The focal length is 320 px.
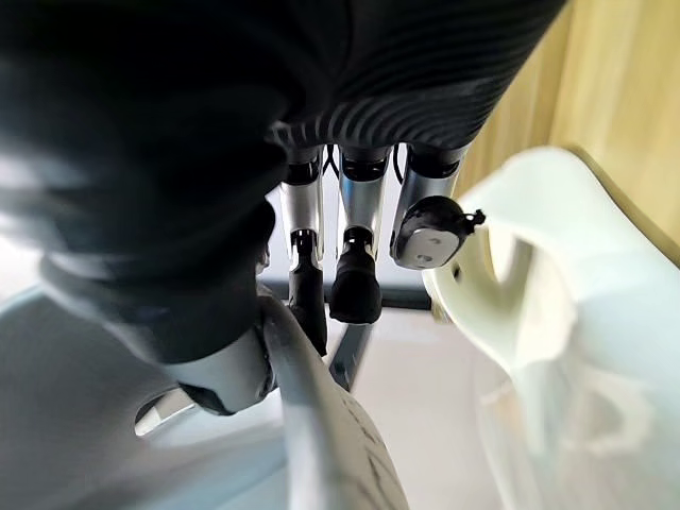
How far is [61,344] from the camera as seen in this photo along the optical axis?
6.8cm

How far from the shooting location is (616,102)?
0.472 ft

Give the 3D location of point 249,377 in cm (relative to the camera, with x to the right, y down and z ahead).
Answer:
(-2.0, 2.7, 7.8)

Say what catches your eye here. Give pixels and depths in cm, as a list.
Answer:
- grey slipper (319, 457): 6.0 cm

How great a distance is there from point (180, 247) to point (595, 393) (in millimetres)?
198

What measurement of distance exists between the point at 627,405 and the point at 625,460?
0.079 ft

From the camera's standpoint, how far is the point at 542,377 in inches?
7.33

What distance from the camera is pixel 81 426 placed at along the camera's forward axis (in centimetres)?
7.4

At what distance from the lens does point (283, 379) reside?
0.241 feet

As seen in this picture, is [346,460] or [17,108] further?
[346,460]

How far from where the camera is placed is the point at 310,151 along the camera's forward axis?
107 mm

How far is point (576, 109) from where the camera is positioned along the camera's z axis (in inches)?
6.73

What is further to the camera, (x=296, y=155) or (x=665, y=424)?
(x=665, y=424)

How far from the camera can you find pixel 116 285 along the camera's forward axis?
5.2 cm

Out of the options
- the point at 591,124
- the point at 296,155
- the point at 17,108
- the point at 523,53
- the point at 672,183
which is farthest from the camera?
the point at 591,124

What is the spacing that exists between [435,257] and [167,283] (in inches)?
3.91

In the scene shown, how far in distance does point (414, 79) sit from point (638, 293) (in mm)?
170

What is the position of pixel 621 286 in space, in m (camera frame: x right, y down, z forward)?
(0.143, 0.009, 0.155)
